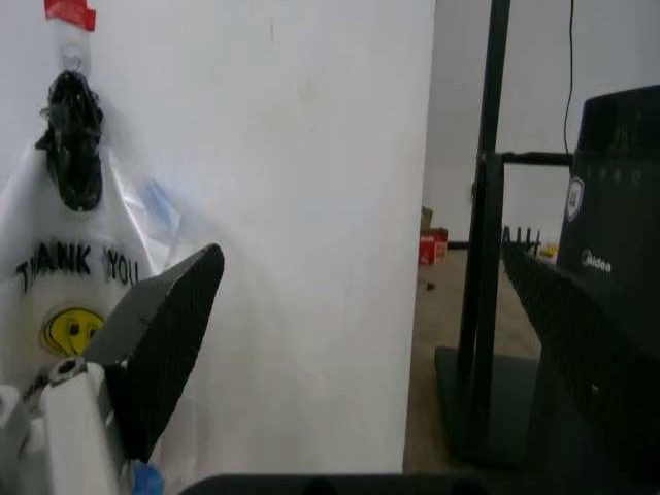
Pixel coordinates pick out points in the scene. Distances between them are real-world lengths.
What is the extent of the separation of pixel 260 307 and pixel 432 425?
0.668 m

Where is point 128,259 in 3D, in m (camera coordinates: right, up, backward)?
(-0.261, -0.008, -0.444)

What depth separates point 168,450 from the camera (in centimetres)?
48.7

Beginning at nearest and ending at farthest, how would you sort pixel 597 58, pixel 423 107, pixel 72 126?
pixel 72 126 → pixel 423 107 → pixel 597 58

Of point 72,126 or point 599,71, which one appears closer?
point 72,126

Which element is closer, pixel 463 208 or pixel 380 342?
pixel 380 342

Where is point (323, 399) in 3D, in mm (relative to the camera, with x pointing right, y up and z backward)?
(-2, -192, -580)

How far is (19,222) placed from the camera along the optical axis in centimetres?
40.9

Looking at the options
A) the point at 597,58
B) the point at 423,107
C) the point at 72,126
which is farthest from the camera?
the point at 597,58

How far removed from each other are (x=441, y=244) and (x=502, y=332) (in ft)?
3.609

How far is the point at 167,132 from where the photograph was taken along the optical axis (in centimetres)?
47.5

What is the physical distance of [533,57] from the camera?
236.3cm

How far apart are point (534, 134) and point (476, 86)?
19.73 inches

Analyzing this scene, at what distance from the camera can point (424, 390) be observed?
3.675 feet

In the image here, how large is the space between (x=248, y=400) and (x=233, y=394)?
25 millimetres

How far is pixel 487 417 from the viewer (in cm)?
87.2

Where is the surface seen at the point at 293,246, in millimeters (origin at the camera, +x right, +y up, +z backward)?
(-50, 5, -532)

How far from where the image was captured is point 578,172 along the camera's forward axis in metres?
0.443

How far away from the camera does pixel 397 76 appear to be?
0.519 metres

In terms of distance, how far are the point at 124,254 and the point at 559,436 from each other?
611mm

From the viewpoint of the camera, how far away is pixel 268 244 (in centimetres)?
52.4

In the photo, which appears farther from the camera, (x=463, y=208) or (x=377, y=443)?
(x=463, y=208)

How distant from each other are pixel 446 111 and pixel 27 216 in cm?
254.8
